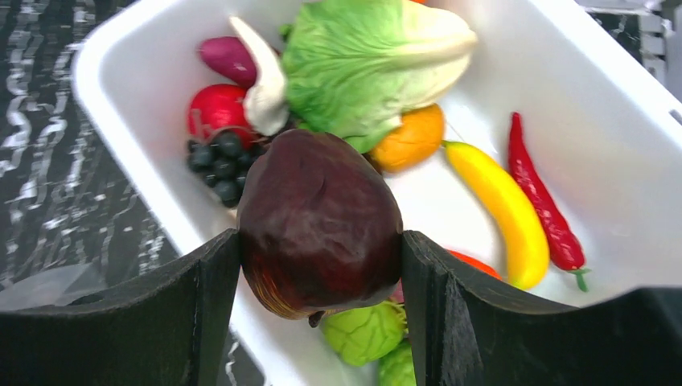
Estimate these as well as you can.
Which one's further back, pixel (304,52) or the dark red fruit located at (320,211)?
pixel (304,52)
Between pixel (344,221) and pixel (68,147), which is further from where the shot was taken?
pixel (68,147)
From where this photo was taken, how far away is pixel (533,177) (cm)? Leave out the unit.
33.7
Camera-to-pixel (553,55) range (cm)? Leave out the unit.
26.2
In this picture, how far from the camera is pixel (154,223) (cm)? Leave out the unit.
36.9
